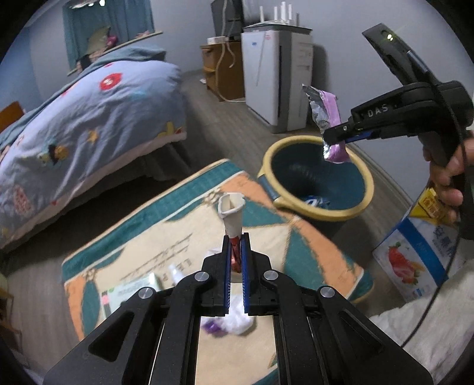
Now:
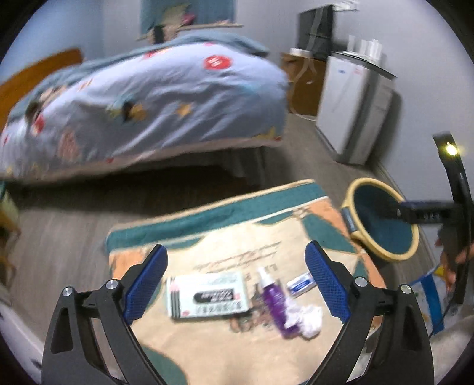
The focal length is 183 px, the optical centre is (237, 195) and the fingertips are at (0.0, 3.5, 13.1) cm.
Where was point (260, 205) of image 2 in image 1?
[170, 202]
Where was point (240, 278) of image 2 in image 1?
[153, 281]
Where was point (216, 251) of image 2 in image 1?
[135, 259]
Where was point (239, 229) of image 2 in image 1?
[151, 231]
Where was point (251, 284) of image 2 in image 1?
[168, 284]
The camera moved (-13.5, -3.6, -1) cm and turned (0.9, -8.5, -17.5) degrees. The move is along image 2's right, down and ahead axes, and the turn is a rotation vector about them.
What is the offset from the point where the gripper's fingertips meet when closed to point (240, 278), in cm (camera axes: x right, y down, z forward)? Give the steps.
Same point in image 1: (153, 281)
Lens distortion: too large to triangulate
Estimated depth ≈ 27.3 cm
Right of the camera ≈ 0.5 cm
Down from the camera ≈ 13.4 cm
Offset = (right, down, depth) - fingertips = (0.5, 13.4, 27.3) - (0.0, 3.5, 13.1) = (0.5, 9.9, 14.2) cm
If I closed now, would that point be between the fingertips? no
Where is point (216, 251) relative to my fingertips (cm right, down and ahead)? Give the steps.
Same point in image 1: (135, 259)
Lens distortion: too large to triangulate
Estimated depth ≈ 32.4 cm
Right of the camera ≈ -3.8 cm
Down from the camera ≈ 10.2 cm
Offset = (right, down, depth) - fingertips = (-3.8, 10.2, 32.4) - (0.0, 3.5, 13.1) = (-3.8, 6.7, 19.3) cm
If I closed now, would that point be between the fingertips? no
